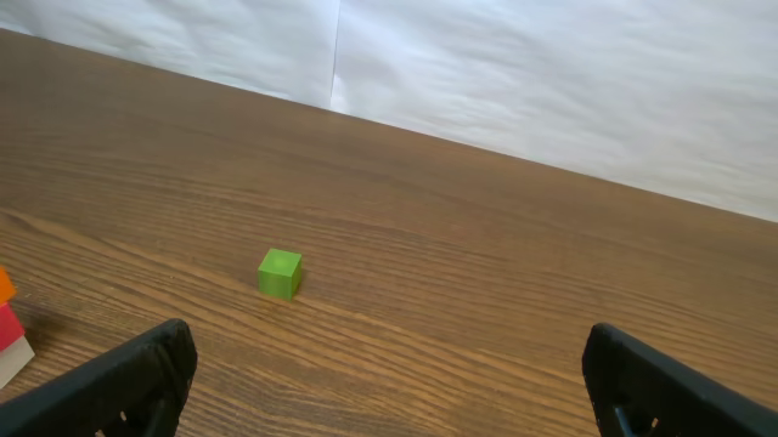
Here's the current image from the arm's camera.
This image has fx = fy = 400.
lateral correction for the green cube seen at (x=282, y=262) - left: 9 centimeters
jaw tips to the green cube seen at (x=282, y=262) forward along the approach axis - 19 centimeters
